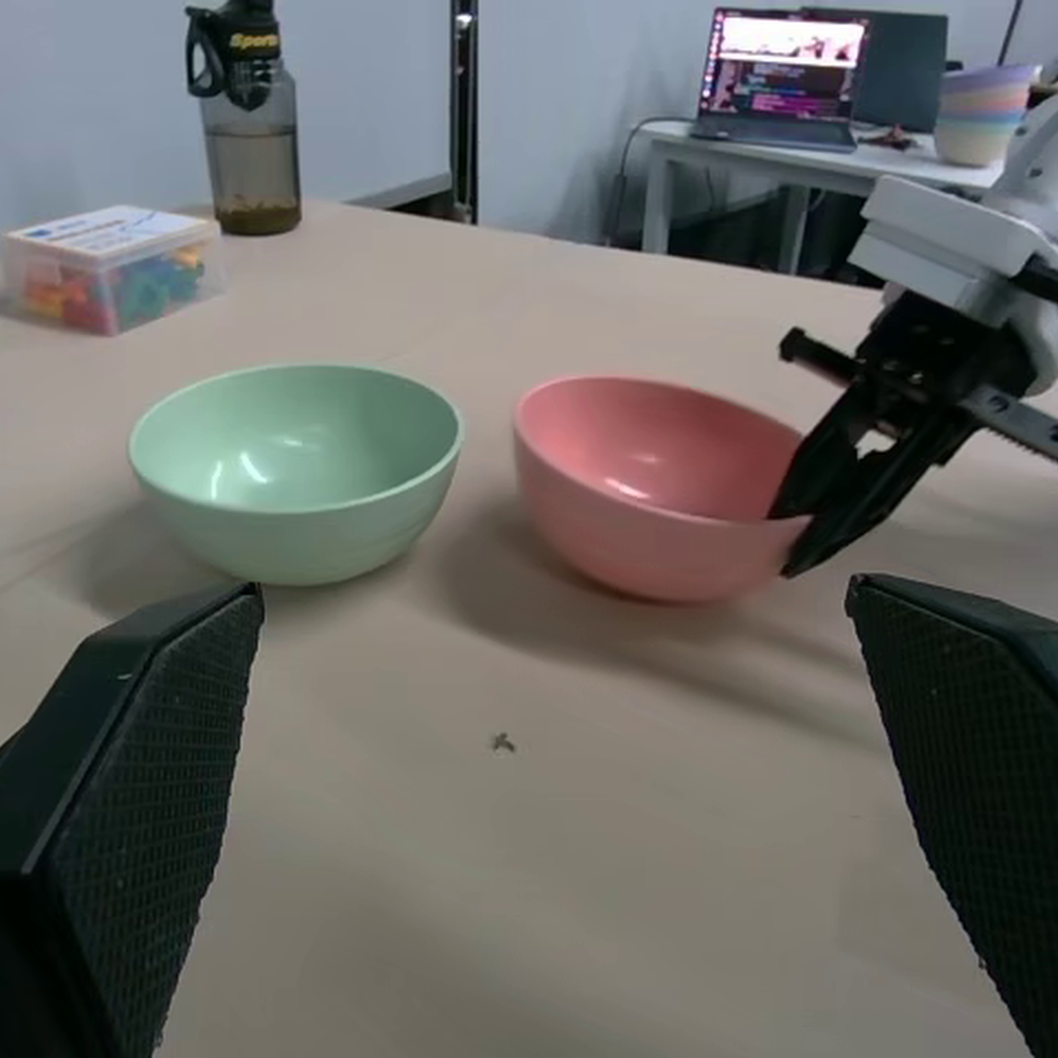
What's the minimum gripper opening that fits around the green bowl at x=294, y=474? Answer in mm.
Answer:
112 mm.
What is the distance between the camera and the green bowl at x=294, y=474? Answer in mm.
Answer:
395 mm.
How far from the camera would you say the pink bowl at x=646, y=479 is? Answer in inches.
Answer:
15.6 in.
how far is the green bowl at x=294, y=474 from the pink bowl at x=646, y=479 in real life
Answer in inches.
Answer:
6.3 in.
